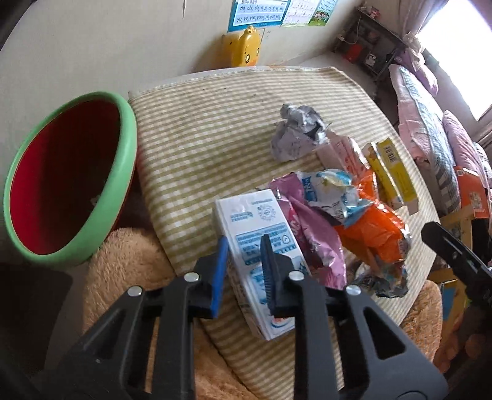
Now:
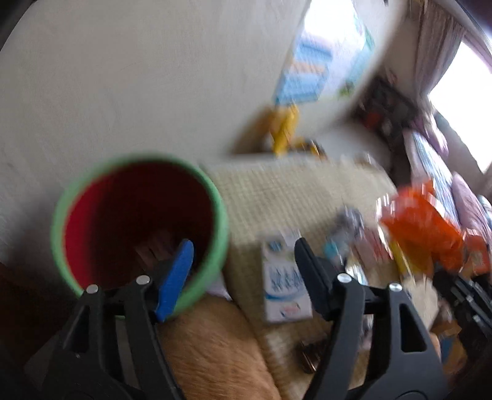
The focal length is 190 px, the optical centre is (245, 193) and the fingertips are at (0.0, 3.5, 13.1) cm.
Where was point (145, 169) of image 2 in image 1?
[74, 112]
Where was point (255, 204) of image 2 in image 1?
[179, 115]
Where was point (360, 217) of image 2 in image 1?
[318, 117]
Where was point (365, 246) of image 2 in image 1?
[330, 153]
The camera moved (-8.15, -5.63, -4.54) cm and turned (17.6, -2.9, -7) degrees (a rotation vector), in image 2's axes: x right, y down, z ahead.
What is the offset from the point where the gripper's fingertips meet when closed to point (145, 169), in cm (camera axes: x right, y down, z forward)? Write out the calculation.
Match in image 1: (74, 112)
Lens distortion: too large to triangulate
Estimated depth ≈ 27.7 cm
Right of the camera ≈ -16.2 cm
Down from the camera ≈ -4.0 cm
From the fingertips = (right, down, depth) − fingertips = (-16.2, -4.0, 27.7) − (0.0, 3.5, 13.1) = (-16.2, -7.5, 14.6) cm
Between the fingers? no
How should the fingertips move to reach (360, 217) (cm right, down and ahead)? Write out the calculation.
Match in image 1: (318, 117)
Lens distortion: too large to triangulate
Estimated depth ≈ 27.0 cm
Right of the camera ≈ 19.0 cm
Down from the camera ≈ 3.9 cm
From the fingertips = (right, down, depth) − fingertips = (19.0, 3.9, 27.0) − (0.0, 3.5, 13.1) = (19.0, 0.4, 13.9) cm
Between the fingers? no
